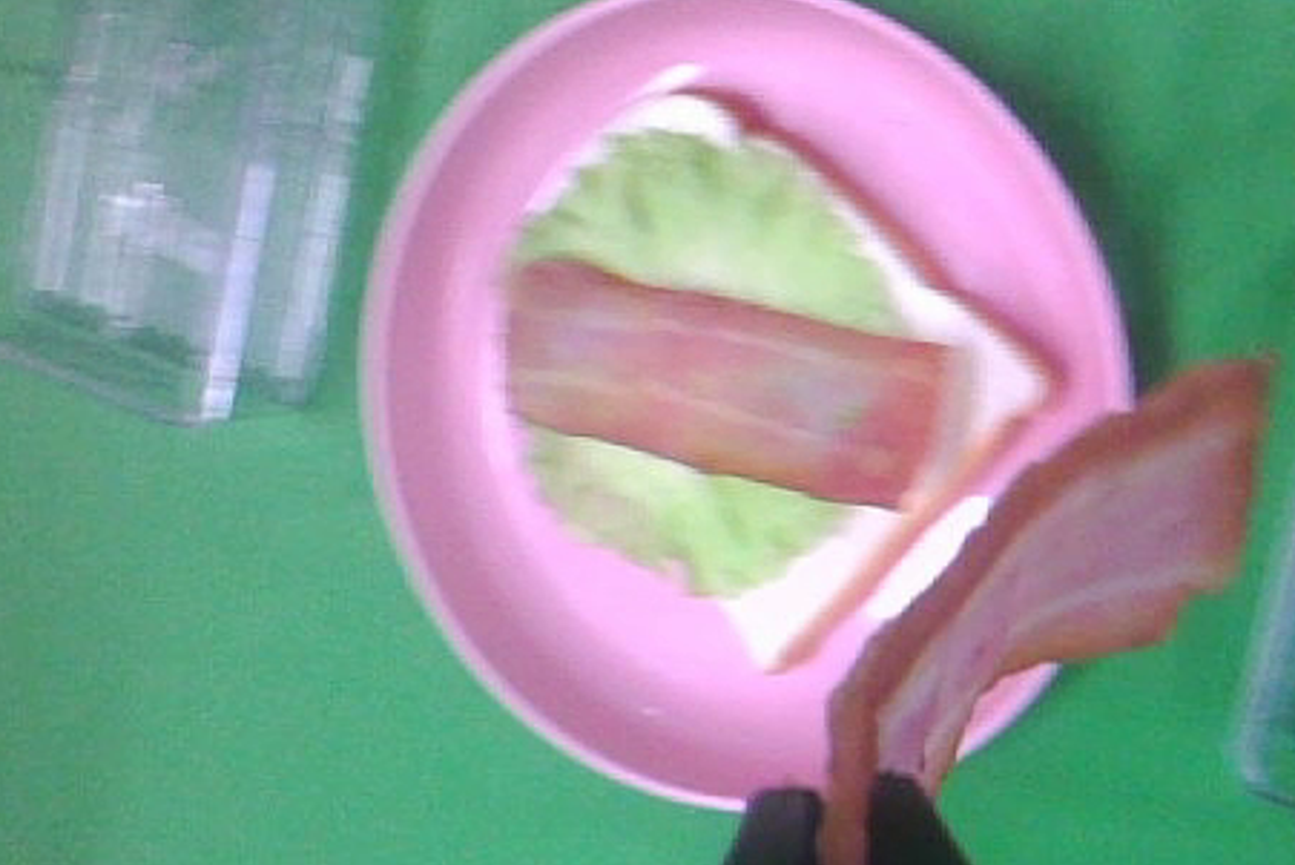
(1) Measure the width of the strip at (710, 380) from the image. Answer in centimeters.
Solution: ~4.3 centimeters.
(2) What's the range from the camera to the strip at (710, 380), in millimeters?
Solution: ~359 millimeters.
